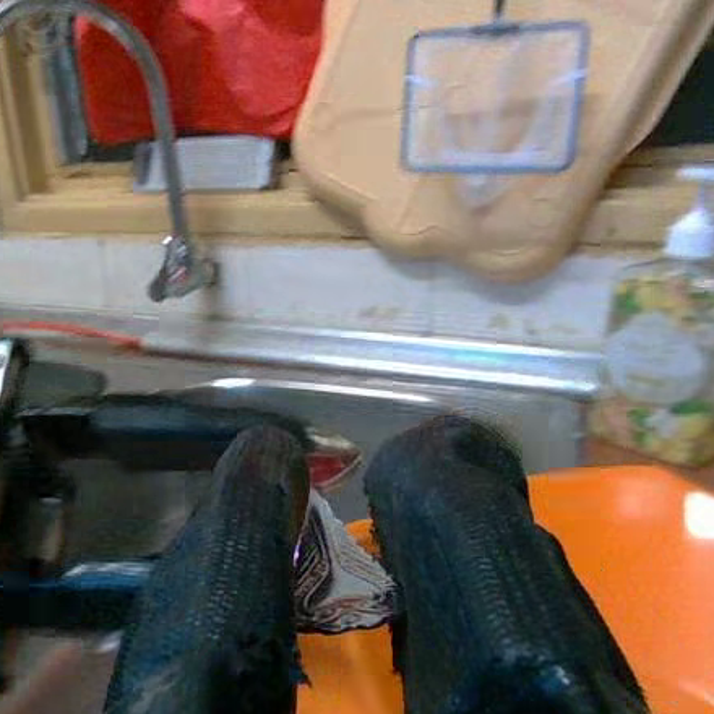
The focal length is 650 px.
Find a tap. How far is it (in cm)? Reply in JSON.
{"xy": [185, 271], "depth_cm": 63.8}
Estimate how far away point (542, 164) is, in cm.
48.1
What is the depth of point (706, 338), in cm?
39.4
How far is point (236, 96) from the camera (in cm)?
65.1
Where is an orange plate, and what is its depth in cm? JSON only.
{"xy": [695, 576], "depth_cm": 25.1}
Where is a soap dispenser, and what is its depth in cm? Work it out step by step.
Position in the image: (683, 312)
Edge pixels: (651, 455), (713, 168)
Apparent size = √((713 − 651)² + (455 − 168)²) = 294 px
Actual size ≈ 18.0 cm
Depth = focal length × actual size / apparent size = 650 × 18.0 / 294 = 39.8 cm
